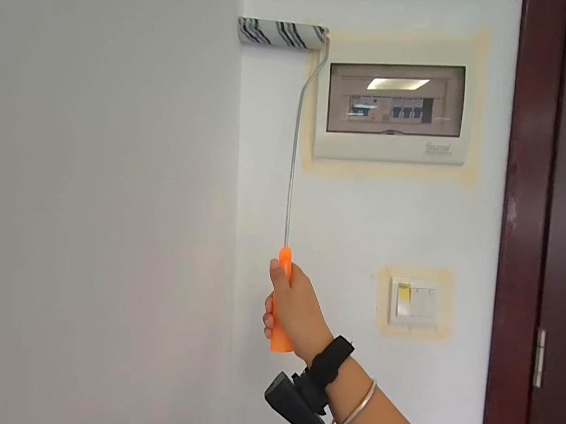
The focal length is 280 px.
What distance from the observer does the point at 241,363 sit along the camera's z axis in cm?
55.8

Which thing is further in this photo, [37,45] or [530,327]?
[530,327]

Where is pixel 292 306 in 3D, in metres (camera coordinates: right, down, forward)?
(0.011, 0.112, 0.332)

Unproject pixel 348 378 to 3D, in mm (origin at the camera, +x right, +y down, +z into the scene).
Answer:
(67, 171, 286)

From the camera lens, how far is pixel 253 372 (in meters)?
0.562

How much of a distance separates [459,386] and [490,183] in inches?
15.22

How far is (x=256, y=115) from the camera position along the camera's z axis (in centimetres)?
52.4

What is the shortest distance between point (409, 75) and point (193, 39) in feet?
1.265

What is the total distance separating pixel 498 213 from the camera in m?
0.515

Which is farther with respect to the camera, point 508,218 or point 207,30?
point 508,218

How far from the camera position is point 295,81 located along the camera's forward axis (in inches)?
20.50

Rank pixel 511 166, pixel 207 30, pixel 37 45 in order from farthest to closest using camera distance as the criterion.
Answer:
1. pixel 511 166
2. pixel 207 30
3. pixel 37 45

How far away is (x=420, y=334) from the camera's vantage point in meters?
0.528

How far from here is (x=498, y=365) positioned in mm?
530

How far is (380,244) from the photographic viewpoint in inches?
22.43

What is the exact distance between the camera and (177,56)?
17.08 inches

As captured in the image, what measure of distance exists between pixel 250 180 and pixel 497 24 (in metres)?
0.510

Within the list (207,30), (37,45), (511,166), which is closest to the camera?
(37,45)

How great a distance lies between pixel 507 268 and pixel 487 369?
0.198m

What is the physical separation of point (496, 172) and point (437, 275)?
0.217 meters

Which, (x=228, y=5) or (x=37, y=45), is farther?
(x=228, y=5)

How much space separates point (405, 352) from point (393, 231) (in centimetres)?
22.9

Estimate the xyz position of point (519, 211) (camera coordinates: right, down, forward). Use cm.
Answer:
(42.6, -0.1, 50.3)
